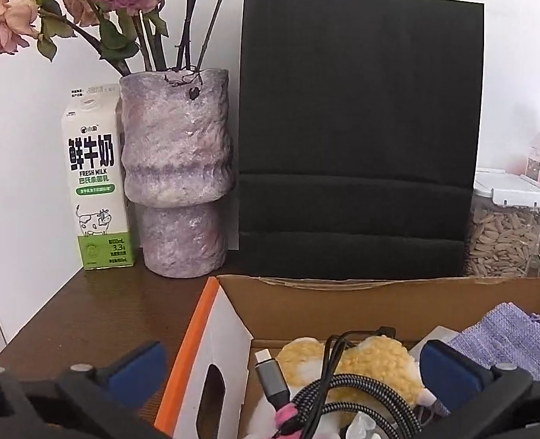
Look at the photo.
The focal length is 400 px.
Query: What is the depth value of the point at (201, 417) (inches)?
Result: 8.2 inches
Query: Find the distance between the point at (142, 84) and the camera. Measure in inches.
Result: 15.0 inches
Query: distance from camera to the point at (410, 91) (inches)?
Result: 14.5 inches
